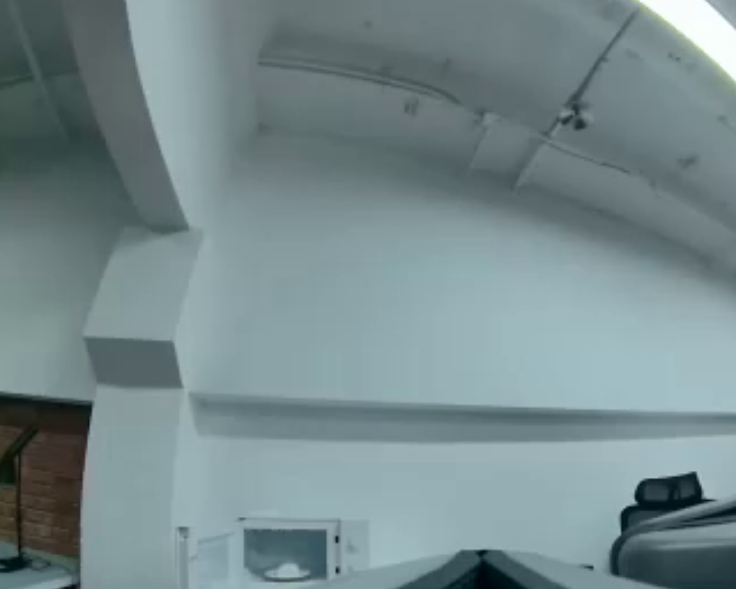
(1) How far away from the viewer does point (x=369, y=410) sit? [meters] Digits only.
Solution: 1.58
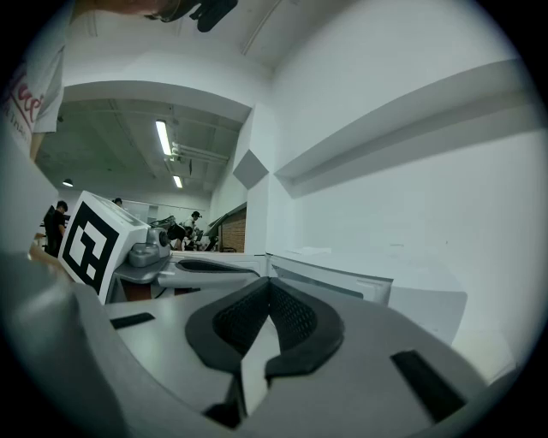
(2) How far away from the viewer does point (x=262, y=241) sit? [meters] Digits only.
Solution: 0.80
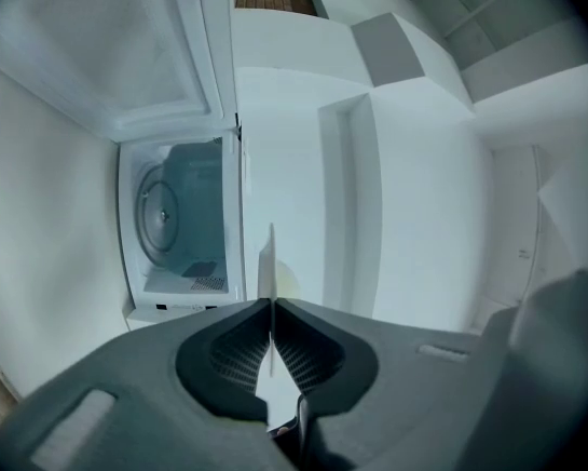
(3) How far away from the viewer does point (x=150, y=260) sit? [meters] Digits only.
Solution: 0.26
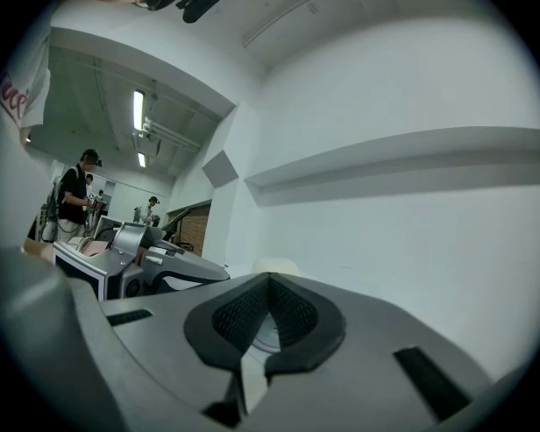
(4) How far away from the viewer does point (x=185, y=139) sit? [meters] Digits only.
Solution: 2.43
